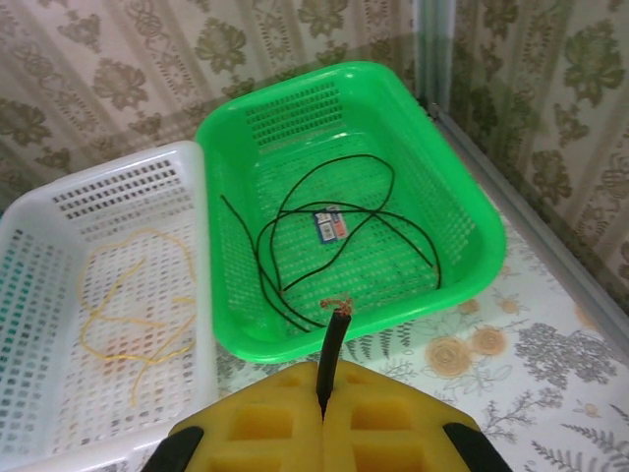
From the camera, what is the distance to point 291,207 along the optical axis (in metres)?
0.51

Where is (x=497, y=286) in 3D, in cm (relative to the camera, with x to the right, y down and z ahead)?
(18.5, 5.2, 39.1)

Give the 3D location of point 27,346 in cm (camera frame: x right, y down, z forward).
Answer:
(-32.1, 12.3, 41.9)

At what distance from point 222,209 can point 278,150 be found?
175 mm

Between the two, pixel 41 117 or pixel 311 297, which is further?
pixel 41 117

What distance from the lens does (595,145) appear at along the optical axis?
13.85 inches

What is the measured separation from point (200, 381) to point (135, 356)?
0.528 ft

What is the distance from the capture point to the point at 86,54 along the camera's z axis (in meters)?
0.46

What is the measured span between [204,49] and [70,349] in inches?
16.01

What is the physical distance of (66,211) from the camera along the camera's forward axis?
50.7 cm

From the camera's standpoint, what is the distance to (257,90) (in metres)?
0.52

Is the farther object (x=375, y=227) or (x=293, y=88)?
(x=293, y=88)

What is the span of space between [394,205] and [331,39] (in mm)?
252

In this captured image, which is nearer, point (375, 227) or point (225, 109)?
point (375, 227)

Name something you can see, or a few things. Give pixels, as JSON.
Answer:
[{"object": "yellow cable", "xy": [95, 314]}, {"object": "green basket", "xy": [462, 265]}]

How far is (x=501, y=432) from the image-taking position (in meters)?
0.32

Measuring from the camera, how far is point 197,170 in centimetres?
43.8

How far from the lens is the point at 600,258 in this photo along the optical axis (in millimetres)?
399
